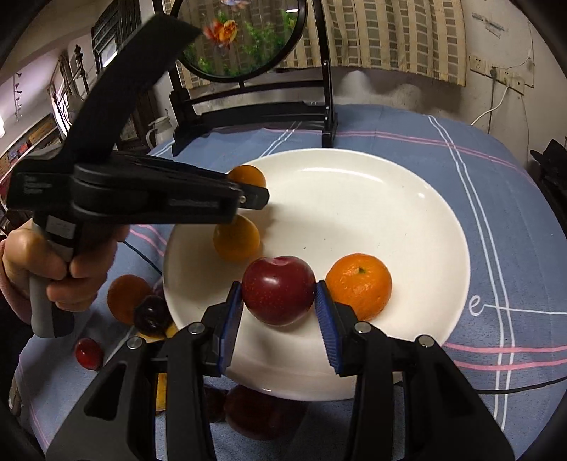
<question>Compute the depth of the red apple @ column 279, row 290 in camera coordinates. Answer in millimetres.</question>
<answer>106 millimetres</answer>
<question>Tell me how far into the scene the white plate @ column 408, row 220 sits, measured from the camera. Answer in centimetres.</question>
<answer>18.3 centimetres</answer>
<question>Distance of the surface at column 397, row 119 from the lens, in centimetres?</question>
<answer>36.5 centimetres</answer>
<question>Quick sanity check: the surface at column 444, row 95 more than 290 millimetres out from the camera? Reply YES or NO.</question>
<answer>YES</answer>
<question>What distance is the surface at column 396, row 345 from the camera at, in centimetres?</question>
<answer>6.6 centimetres</answer>
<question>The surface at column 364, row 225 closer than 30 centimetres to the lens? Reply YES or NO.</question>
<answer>YES</answer>
